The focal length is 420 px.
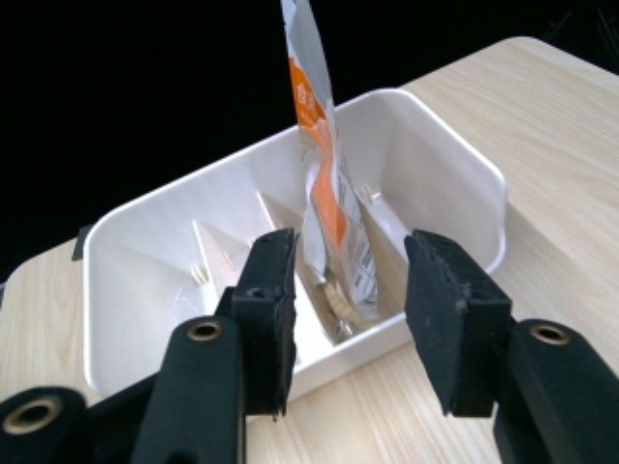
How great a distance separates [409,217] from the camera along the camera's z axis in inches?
12.94

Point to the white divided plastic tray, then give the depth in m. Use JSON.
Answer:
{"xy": [472, 182], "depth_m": 0.242}

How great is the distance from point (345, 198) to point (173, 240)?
17.2 centimetres

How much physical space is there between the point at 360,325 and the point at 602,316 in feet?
0.48

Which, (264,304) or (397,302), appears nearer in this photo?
(264,304)

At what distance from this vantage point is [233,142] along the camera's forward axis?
111.3 centimetres

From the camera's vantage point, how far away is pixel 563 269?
0.27 metres

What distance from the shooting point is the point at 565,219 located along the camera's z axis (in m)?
0.29

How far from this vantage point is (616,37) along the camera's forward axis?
1054 mm

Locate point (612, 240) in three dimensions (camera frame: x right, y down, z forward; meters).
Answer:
(0.199, 0.006, 0.273)

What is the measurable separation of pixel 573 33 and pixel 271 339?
53.15 inches

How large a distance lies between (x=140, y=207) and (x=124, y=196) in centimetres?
91.8

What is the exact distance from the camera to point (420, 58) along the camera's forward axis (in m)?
1.15

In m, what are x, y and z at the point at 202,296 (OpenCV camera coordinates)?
(-0.085, 0.051, 0.332)

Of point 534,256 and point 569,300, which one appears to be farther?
point 534,256

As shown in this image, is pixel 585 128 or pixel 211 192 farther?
pixel 585 128

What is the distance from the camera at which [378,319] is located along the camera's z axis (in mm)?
235

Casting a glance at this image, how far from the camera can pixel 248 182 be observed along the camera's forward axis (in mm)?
299

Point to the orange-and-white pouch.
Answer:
(327, 182)
